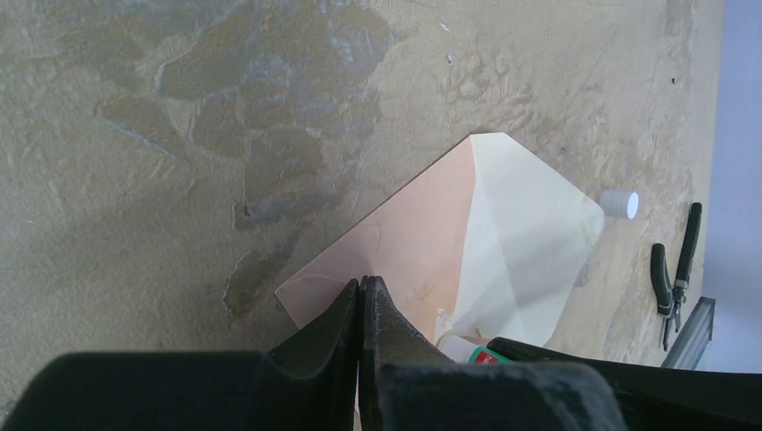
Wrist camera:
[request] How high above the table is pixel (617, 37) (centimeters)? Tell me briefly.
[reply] Relative to the table, the height of pixel (617, 37) is 0.0 cm.
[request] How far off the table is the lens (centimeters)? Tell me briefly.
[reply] The camera is 12.0 cm above the table.
